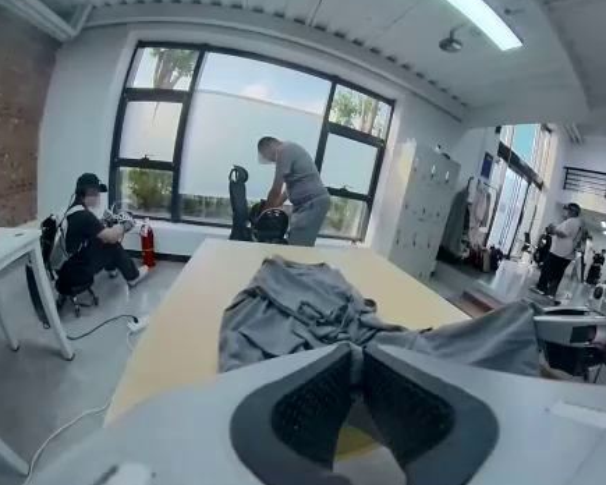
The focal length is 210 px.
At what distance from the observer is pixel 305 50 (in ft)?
6.295

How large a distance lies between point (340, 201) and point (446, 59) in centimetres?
225.5

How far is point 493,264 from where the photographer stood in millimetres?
2778

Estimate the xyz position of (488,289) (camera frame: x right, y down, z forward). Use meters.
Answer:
(2.428, 0.644, 2.070)

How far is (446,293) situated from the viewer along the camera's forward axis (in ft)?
7.852

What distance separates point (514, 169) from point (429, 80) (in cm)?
344.2

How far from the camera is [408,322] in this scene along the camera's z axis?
583mm

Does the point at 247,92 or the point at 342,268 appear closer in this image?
the point at 342,268

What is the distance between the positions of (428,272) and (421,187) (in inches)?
49.62

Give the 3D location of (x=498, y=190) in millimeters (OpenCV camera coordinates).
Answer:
(4109, -1179, 3216)

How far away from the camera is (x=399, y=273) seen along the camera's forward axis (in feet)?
3.229

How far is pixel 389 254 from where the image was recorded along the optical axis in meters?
2.378

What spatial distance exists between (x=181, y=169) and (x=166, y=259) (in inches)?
42.02

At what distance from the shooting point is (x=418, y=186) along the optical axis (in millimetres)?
2175

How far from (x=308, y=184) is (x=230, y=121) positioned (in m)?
1.430

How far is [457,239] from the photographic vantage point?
106.66 inches

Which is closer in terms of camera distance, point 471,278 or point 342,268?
point 342,268

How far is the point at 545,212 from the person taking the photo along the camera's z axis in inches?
135.56

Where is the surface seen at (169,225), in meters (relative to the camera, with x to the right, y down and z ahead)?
(-1.600, -0.203, 2.408)

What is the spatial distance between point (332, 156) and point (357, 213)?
923mm
